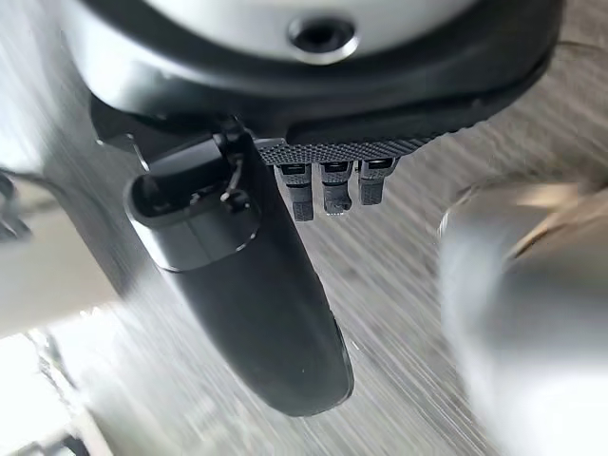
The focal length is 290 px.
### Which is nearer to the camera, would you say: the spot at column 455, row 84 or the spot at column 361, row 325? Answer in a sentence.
The spot at column 455, row 84 is closer to the camera.

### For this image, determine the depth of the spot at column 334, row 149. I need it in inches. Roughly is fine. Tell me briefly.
Depth: 4 inches.

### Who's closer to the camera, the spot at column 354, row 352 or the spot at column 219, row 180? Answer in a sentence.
That would be the spot at column 219, row 180.

